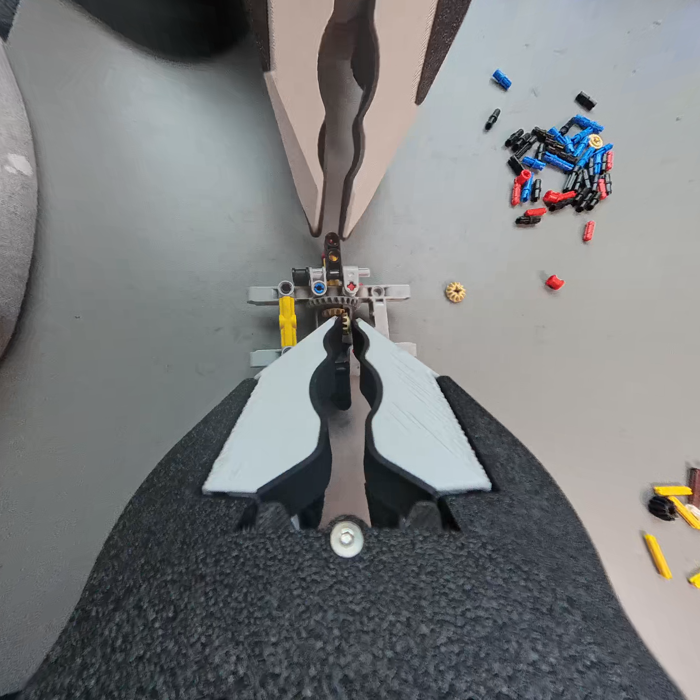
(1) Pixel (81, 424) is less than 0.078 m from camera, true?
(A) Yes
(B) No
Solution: B
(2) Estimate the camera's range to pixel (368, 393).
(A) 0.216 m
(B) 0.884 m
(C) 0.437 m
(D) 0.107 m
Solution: D
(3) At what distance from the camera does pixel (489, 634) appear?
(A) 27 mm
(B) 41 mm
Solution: B
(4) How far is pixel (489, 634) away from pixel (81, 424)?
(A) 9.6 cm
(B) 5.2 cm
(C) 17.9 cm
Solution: C
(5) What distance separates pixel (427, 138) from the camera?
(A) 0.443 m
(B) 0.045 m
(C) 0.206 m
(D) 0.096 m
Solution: C
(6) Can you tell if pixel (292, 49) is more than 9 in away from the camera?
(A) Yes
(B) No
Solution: B
